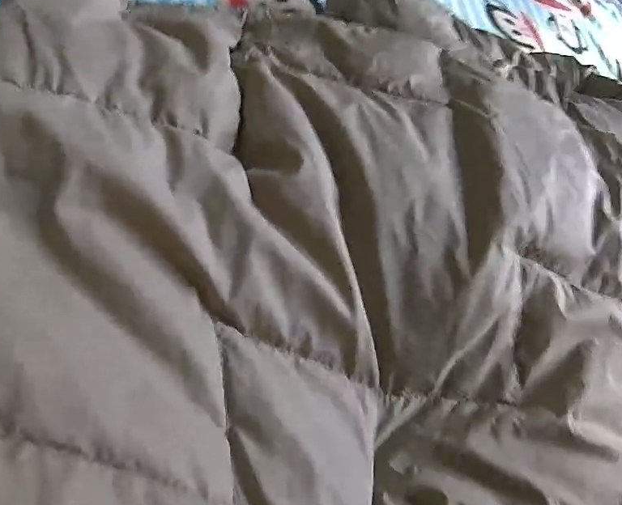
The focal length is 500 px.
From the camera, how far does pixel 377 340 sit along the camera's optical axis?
0.153m

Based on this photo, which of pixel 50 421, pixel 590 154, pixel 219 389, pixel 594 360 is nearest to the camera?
pixel 50 421

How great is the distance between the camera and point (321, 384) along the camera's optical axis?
0.450 feet

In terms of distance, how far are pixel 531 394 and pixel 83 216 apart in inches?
6.28

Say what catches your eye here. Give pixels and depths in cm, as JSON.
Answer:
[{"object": "large beige quilted puffer jacket", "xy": [235, 284], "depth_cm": 13.5}]

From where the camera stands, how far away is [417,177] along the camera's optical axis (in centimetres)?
17.0

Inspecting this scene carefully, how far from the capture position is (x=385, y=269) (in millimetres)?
157

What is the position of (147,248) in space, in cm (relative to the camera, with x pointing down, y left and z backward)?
(-0.2, 4.2, -12.6)

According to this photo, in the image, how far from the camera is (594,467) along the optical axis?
0.158 m

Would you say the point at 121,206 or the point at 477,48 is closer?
the point at 121,206

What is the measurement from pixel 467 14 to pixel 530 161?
0.253 m

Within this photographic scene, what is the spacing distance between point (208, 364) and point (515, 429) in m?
0.111

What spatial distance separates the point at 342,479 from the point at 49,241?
0.100m

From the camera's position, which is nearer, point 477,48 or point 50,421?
point 50,421

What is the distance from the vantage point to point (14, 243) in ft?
0.358

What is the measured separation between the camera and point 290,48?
19.4 cm

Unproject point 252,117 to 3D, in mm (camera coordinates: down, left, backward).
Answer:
(-48, 19, -169)

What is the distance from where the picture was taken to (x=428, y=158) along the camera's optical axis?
176 millimetres
